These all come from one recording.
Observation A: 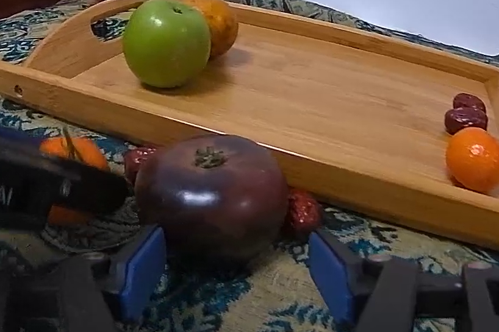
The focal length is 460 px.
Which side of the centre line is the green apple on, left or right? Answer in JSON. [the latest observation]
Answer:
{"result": "left"}
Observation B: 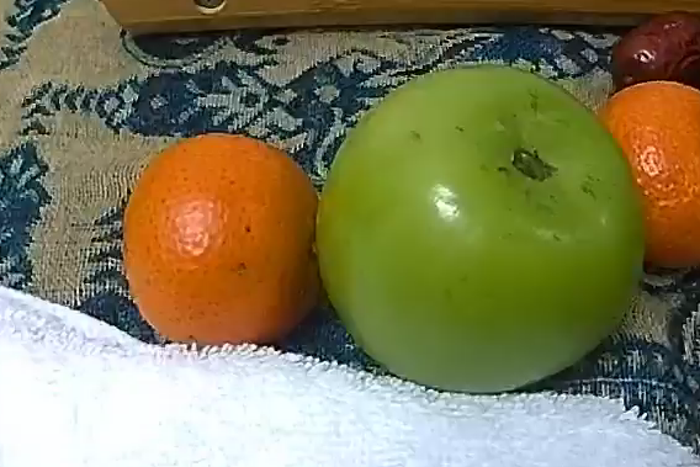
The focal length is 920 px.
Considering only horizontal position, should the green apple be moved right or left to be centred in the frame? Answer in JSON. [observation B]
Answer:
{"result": "left"}
